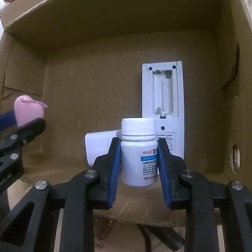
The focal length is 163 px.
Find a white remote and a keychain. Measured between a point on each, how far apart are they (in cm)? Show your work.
White remote: pixel (163, 101), depth: about 16.9 cm
Keychain: pixel (28, 111), depth: about 15.3 cm
Difference in the image plane: about 15.0 cm
Depth difference = 16.9 - 15.3 = 1.6 cm
Total distance = sqrt(difference in the image plane^2 + depth difference^2) = sqrt(15.0^2 + 1.6^2) = 15.1 cm
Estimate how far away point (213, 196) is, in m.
0.06
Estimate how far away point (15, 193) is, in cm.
22.0
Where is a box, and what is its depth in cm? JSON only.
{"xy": [246, 77], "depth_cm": 9.2}
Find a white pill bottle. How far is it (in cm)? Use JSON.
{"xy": [138, 151], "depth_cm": 10.4}
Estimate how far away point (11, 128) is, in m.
0.17
